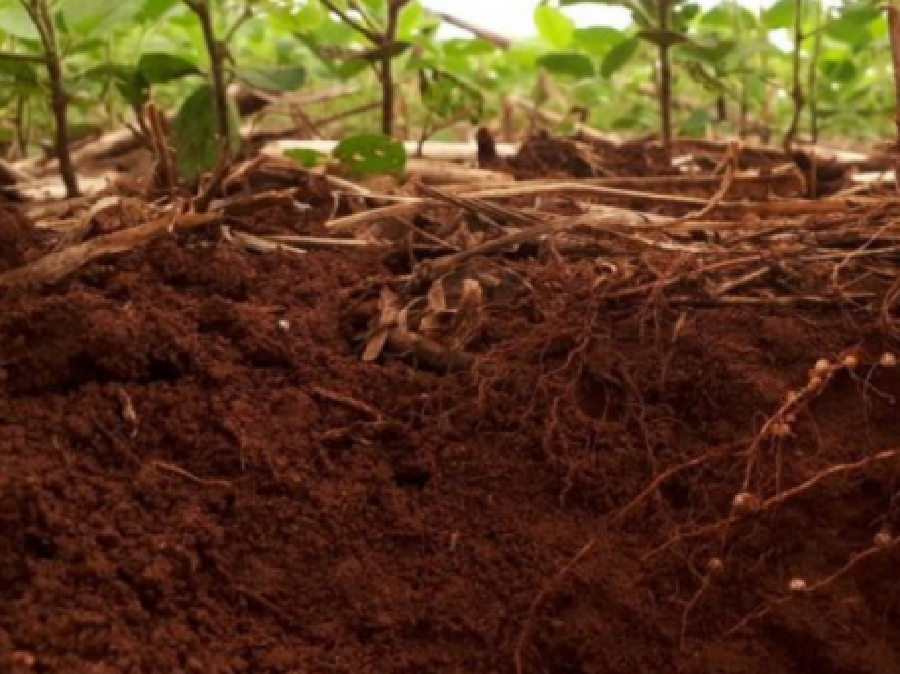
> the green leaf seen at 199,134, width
About 0.025 meters across.
